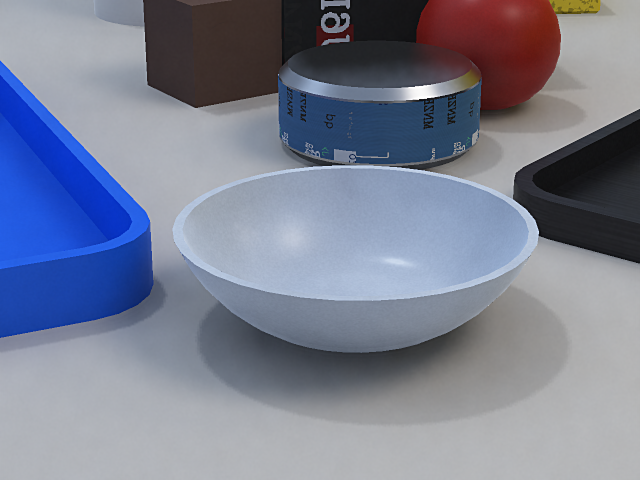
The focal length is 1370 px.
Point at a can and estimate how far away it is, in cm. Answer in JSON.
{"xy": [379, 104], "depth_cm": 53.6}
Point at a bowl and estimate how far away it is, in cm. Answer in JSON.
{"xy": [355, 253], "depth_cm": 45.6}
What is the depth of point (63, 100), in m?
0.647
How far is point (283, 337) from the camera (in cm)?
39.3
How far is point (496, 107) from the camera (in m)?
0.619
